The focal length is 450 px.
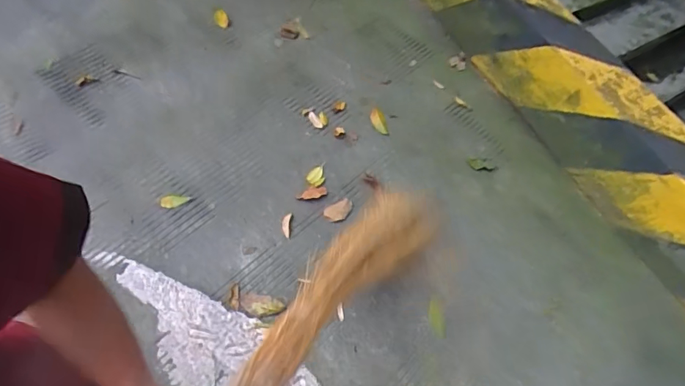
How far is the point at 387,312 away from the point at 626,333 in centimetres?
85.6

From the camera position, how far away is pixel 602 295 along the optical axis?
156.9cm

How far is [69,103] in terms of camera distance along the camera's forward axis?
1.455m

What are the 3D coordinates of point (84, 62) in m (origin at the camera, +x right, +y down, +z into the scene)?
(-0.842, -0.424, 1.489)

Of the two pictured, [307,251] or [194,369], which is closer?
[194,369]

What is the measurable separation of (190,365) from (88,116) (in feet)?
2.819

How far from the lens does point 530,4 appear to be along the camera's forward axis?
1884mm

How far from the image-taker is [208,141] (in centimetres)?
144.6

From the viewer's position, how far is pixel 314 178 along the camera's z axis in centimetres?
149.4

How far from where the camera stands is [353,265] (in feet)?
3.509

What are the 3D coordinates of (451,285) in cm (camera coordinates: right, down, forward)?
(34.1, 29.1, 141.6)

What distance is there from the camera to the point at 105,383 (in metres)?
0.441

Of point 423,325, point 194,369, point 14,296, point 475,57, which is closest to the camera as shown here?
point 14,296

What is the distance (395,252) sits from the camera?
1294 millimetres

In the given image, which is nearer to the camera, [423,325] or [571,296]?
[423,325]

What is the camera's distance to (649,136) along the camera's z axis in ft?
5.395

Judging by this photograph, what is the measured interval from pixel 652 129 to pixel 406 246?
100.0 centimetres

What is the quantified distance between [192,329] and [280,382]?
0.612 meters

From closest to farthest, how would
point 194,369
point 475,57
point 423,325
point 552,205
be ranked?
1. point 194,369
2. point 423,325
3. point 552,205
4. point 475,57

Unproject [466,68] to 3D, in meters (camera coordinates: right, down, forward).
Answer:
(0.547, -0.547, 2.033)

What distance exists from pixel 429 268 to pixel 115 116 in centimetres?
110.6

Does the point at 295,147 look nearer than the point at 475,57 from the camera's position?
Yes

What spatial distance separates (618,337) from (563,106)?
0.869 meters
